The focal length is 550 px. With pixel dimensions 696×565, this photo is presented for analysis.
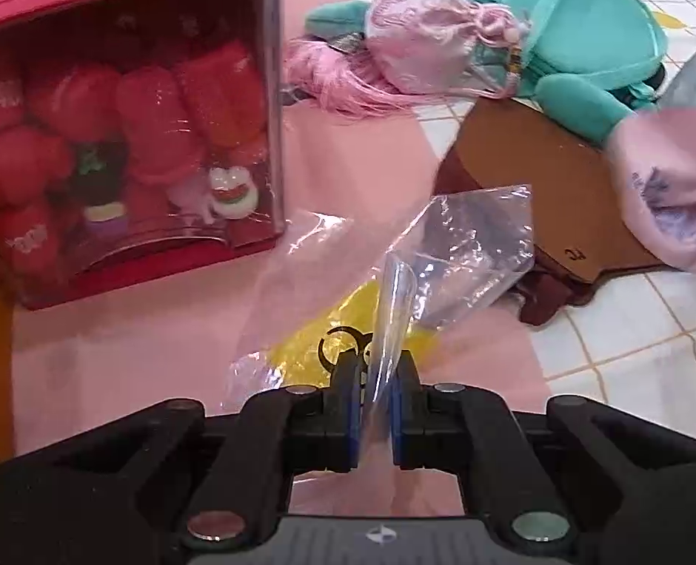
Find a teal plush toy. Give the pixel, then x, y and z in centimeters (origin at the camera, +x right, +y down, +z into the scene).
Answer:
(569, 36), at (11.7, -13.0, 25.8)

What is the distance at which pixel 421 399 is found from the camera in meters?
0.114

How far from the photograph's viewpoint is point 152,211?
17.6cm

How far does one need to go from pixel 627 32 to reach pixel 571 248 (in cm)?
15.2

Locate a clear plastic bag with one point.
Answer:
[454, 237]

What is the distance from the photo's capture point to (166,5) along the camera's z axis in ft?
0.412

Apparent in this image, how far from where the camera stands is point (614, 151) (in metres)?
0.225

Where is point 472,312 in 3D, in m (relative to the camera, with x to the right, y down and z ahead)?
(0.041, 0.010, 0.183)

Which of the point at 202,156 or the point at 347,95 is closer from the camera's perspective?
the point at 202,156

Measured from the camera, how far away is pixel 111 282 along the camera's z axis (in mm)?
192

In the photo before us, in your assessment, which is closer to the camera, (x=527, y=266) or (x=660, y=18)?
(x=527, y=266)

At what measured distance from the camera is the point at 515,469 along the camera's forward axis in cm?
7.6

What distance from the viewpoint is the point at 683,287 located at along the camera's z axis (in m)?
0.205

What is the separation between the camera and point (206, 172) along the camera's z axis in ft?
0.565

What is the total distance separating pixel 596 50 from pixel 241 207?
20.6 centimetres

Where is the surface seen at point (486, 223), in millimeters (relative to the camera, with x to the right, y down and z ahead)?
(49, -21, 193)

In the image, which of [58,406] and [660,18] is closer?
[58,406]

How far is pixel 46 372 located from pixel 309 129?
0.155m

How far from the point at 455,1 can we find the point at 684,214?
0.150 metres
